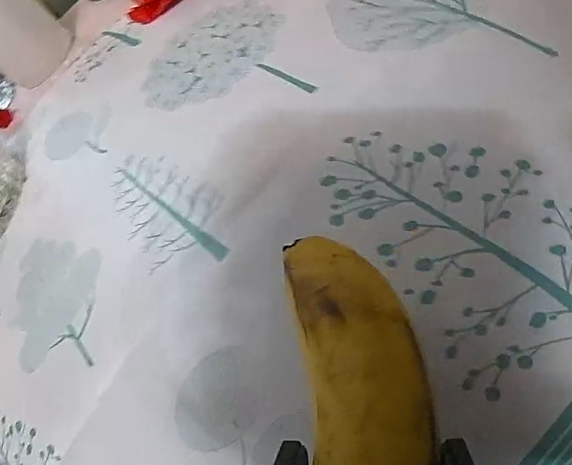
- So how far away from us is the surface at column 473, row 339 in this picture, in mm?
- 136 millimetres.
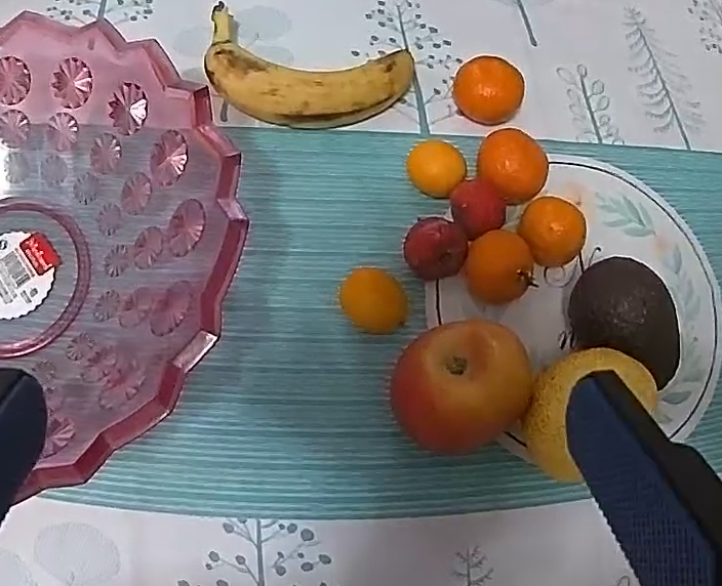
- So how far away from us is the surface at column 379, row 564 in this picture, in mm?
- 297 millimetres.
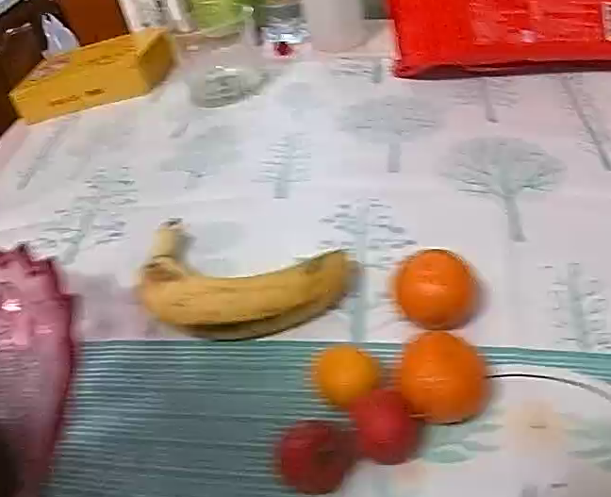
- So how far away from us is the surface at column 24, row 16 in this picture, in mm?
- 1648 millimetres.
